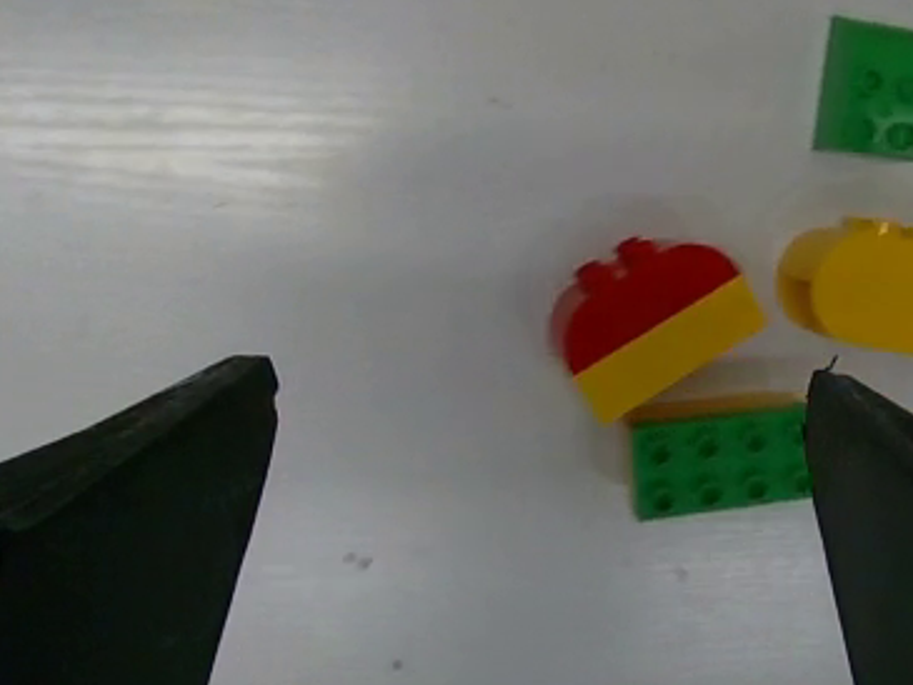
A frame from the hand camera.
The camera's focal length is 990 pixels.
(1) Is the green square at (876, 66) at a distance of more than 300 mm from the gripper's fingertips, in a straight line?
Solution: No
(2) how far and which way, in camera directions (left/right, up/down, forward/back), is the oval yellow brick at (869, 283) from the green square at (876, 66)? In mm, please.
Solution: Left 4 mm, then down 72 mm, then back 4 mm
